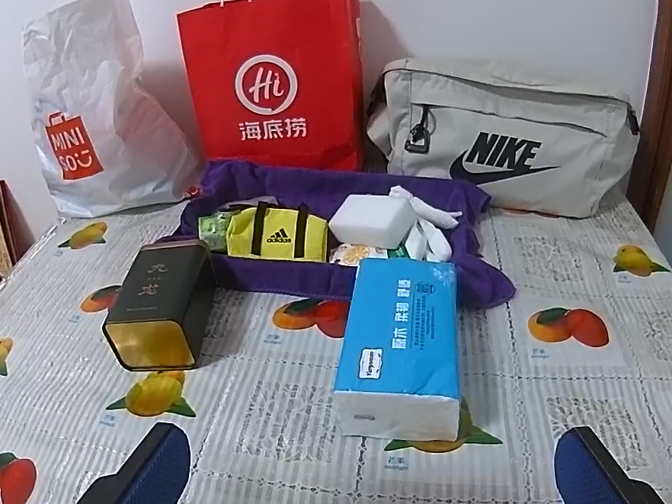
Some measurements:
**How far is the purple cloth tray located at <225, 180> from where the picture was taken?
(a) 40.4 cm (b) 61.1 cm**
b

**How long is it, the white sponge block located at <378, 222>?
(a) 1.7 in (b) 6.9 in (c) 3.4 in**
c

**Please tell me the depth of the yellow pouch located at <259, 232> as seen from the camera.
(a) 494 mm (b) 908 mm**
a

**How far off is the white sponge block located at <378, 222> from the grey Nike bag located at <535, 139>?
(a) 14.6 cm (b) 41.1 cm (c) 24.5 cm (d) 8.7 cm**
c

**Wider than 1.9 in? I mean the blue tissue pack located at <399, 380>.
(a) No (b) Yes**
b

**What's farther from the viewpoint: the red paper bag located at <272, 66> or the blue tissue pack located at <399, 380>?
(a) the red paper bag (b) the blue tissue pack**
a

